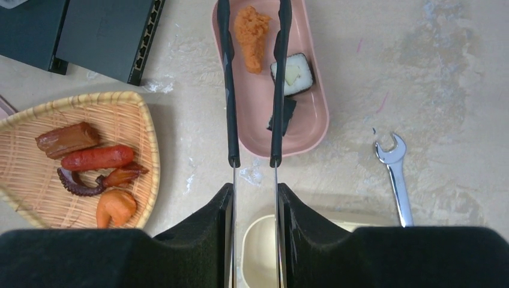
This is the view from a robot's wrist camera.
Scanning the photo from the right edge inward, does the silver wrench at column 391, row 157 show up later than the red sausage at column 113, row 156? No
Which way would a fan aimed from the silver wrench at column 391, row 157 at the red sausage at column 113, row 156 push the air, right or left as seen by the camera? Left
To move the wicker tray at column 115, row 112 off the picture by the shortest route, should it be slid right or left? Left
